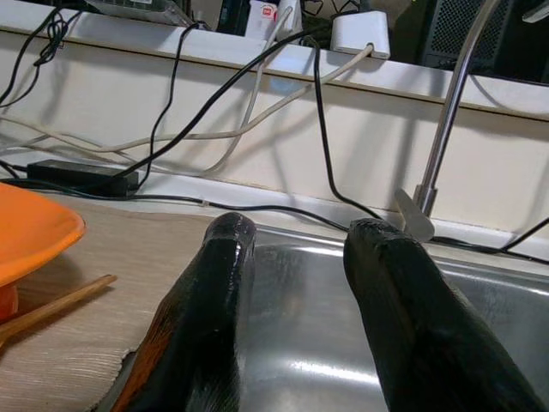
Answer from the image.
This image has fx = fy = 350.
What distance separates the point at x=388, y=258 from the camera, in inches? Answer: 2.9 in
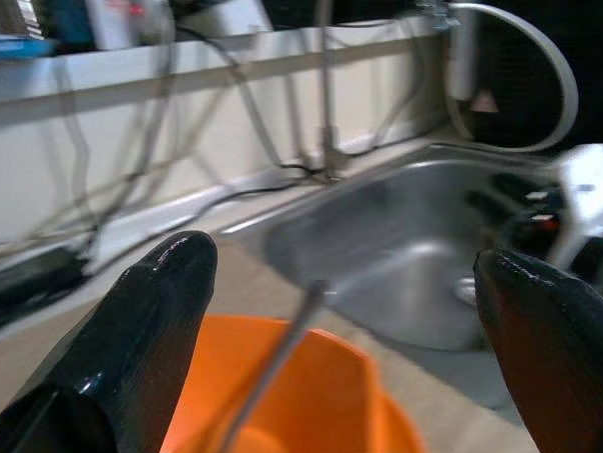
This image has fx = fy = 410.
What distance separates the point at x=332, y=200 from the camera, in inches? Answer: 25.1 in
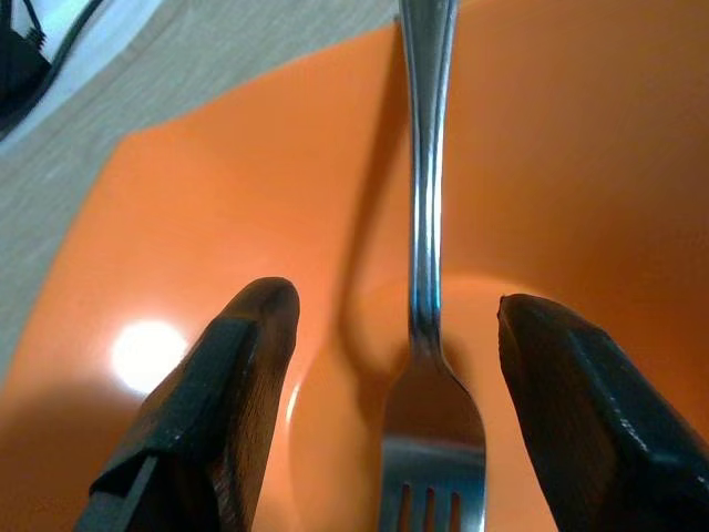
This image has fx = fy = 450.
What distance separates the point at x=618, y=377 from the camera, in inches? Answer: 2.6 in
